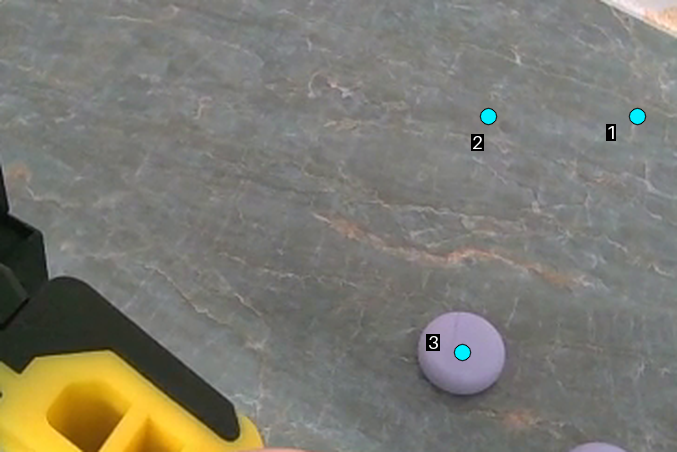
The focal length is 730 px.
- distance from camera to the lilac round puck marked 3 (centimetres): 41.4
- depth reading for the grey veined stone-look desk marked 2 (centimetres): 53.1
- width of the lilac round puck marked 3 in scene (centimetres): 4.9
